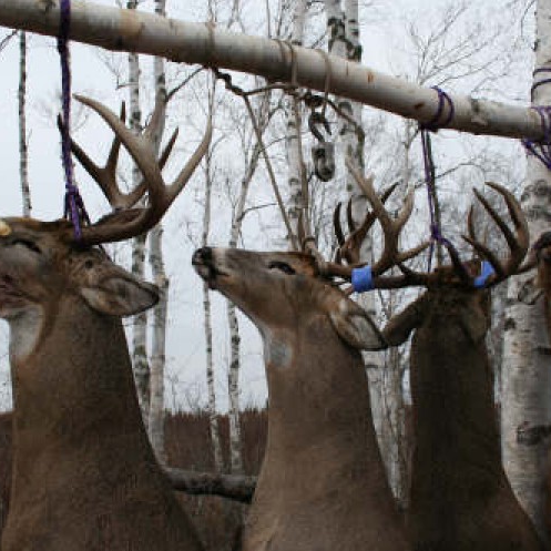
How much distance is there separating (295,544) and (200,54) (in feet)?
4.48

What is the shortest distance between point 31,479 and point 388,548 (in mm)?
913

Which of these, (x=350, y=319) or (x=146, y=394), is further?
(x=146, y=394)

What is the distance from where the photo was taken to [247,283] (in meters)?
2.31

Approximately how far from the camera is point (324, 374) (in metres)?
2.29

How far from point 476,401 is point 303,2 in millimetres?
8256

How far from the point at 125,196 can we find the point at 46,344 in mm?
542

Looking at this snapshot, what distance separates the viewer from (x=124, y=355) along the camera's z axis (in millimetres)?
2198

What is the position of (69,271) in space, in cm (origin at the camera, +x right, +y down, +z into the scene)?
(-53, -1, 213)

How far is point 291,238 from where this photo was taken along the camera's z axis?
8.69ft

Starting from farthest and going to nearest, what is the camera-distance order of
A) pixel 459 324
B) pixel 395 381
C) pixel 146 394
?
1. pixel 395 381
2. pixel 146 394
3. pixel 459 324

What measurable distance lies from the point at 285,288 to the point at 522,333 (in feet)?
4.00

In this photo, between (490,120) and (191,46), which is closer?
(191,46)

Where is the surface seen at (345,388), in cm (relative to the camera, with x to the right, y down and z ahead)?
(20, 32, 229)

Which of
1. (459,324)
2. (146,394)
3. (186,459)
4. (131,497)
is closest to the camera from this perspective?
(131,497)

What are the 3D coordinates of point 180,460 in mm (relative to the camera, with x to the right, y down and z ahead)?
(-1599, 3106, 13808)

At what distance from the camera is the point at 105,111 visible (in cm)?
208

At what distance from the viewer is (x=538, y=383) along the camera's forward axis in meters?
3.08

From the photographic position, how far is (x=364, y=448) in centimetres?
226

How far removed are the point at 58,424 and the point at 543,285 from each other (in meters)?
1.62

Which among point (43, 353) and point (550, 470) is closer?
point (43, 353)

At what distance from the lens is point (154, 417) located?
32.6ft

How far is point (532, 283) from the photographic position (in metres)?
2.76
